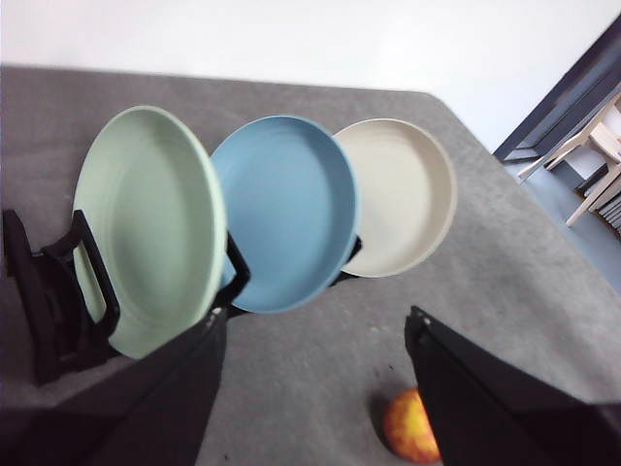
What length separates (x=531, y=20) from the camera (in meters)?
1.06

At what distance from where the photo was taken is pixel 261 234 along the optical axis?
0.47m

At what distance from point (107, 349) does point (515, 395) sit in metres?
0.39

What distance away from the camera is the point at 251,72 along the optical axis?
0.78m

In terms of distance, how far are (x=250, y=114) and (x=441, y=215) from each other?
36.3cm

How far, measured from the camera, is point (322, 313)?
1.745 feet

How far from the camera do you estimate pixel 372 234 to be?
563 mm

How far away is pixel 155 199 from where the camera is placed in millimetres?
373

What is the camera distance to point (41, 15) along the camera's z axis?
1.764 ft

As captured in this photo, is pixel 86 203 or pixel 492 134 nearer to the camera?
pixel 86 203

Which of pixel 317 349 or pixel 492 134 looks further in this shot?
pixel 492 134

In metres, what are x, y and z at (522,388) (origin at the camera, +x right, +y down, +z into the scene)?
(0.039, 0.030, 0.085)

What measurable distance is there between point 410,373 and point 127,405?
1.620 feet

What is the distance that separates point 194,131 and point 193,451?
0.58 metres

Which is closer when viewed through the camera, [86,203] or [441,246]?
[86,203]

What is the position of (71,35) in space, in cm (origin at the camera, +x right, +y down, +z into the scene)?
(-32.1, -25.8, 57.6)

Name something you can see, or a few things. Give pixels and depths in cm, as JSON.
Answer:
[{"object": "apple", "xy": [412, 427], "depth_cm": 40.2}, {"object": "green plate", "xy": [147, 228], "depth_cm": 37.9}]

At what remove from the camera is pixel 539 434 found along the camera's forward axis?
70 millimetres
